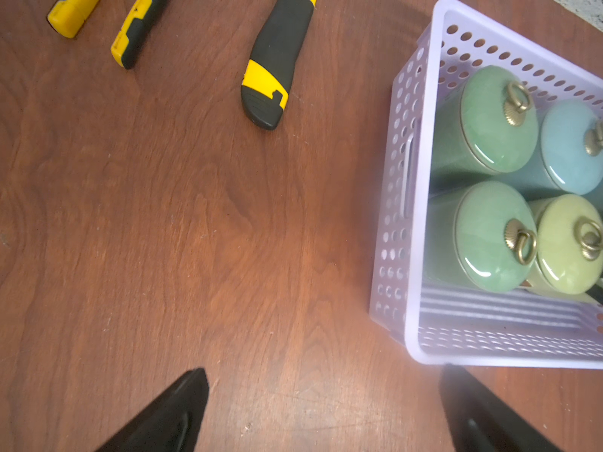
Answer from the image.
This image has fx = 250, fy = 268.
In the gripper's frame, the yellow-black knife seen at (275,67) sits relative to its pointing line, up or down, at 10.7 cm up.
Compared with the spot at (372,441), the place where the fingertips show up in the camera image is higher.
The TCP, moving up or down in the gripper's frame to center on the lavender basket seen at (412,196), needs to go 2.7 cm up.
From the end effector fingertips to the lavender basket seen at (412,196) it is 12.7 cm.
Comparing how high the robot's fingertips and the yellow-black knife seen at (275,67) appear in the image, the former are lower.
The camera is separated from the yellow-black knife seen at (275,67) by 21.5 cm.
